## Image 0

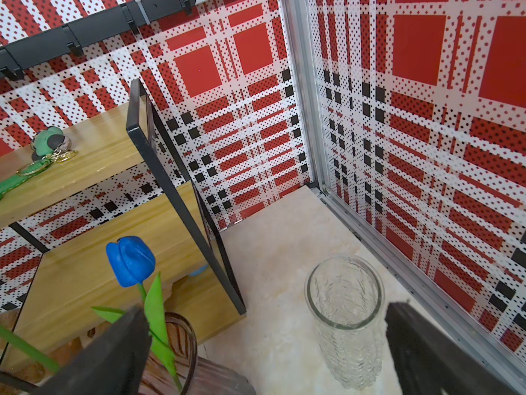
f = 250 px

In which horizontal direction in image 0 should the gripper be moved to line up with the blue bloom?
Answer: Left.
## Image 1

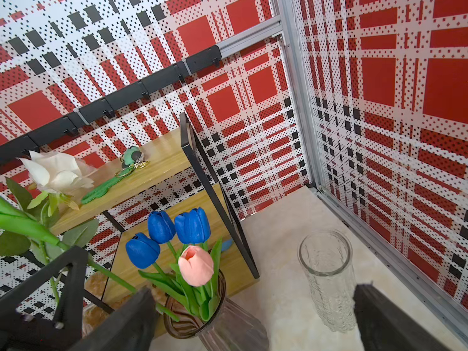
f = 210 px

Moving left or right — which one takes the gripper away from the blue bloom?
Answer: Right.
